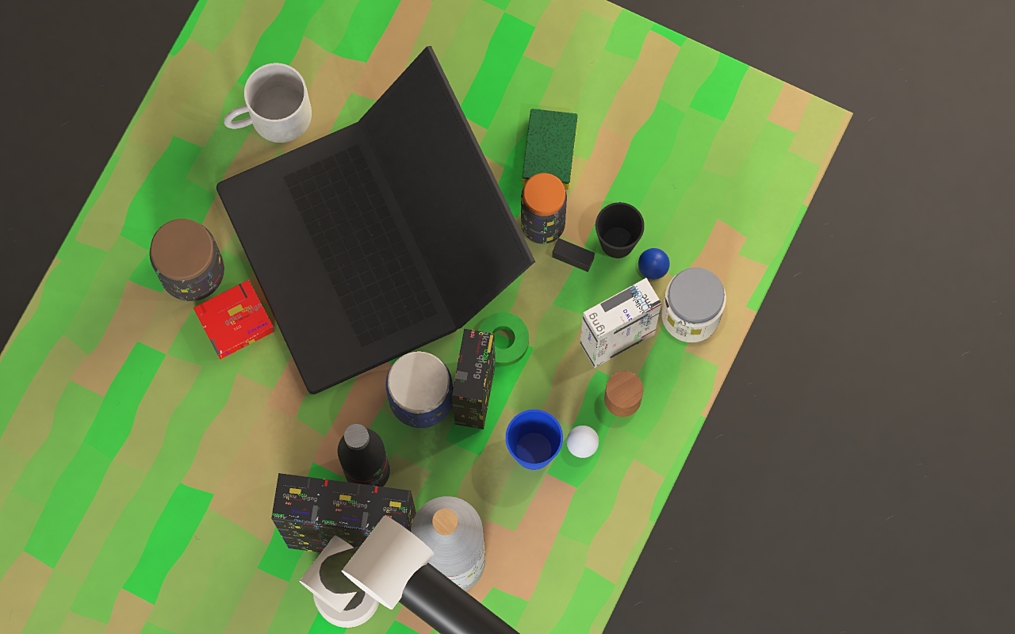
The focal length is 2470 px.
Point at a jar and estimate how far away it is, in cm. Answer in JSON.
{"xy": [543, 208], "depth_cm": 322.2}
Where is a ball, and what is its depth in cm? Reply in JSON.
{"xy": [653, 263], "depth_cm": 330.6}
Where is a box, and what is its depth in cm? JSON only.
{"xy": [335, 510], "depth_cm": 303.0}
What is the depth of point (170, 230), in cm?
324.9
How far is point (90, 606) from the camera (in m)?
3.24
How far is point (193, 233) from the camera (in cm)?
324.8
